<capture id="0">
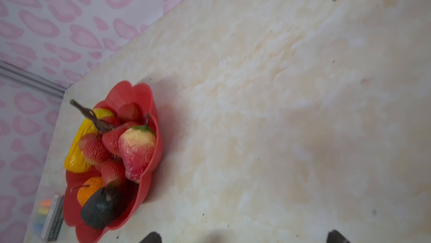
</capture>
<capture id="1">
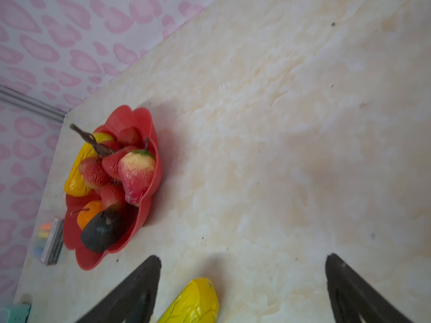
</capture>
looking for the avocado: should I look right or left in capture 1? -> left
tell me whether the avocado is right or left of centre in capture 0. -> left
